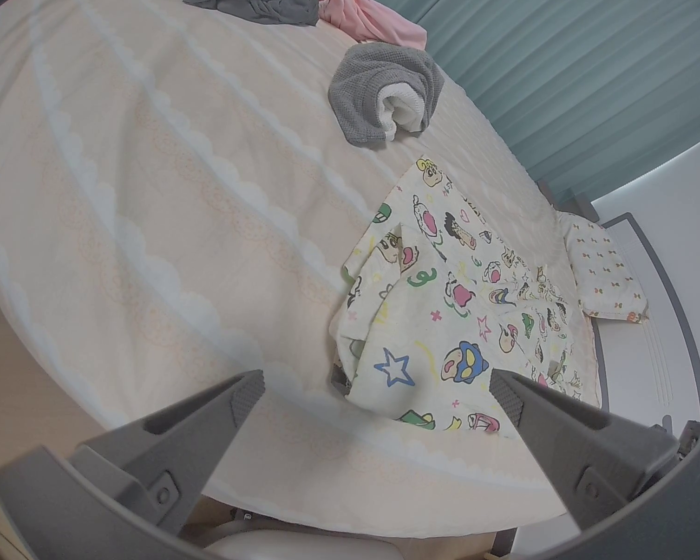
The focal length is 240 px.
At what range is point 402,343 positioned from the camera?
14.5 centimetres

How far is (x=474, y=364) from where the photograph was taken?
18.0cm

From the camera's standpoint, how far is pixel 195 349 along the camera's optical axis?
11.1cm

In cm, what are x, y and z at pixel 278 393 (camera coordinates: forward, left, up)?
(12.6, 4.0, -6.3)

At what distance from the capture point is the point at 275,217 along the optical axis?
15.8cm

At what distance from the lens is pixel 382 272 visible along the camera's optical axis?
17.7 cm

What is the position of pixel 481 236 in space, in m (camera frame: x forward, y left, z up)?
(0.325, -0.198, 0.063)

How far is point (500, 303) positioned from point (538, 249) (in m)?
0.41

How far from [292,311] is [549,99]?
171.1 cm

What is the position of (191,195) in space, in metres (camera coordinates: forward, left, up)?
(0.130, 0.100, 0.050)

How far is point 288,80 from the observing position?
0.706 feet

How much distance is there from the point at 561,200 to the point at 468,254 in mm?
1783

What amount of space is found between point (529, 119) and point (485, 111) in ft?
0.91

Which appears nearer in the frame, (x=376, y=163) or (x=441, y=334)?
(x=441, y=334)

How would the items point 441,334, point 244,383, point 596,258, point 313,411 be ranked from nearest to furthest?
point 244,383
point 313,411
point 441,334
point 596,258

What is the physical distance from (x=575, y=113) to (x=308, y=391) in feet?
5.94

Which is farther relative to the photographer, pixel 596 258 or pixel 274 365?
pixel 596 258

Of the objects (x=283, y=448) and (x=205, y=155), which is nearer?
(x=283, y=448)

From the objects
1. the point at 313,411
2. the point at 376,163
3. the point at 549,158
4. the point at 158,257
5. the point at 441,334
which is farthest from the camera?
the point at 549,158

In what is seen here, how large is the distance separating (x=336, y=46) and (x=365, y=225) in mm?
390

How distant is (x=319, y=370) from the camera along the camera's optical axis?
5.60 inches

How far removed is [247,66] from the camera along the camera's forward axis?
0.616ft

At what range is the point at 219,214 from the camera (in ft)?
0.45
